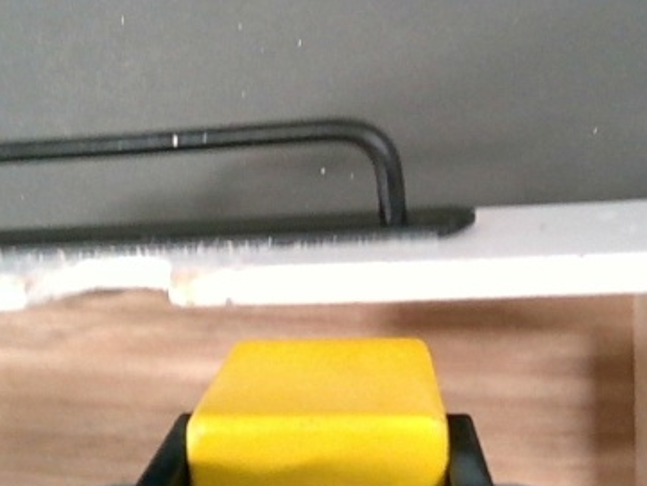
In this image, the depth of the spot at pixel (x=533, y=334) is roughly 9 in.
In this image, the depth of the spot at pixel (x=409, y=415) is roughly 5 in.
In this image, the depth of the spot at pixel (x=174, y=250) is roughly 8 in.
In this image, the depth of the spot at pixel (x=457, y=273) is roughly 7 in.
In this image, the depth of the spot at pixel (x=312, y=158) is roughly 14 in.
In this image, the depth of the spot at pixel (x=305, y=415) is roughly 5 in.
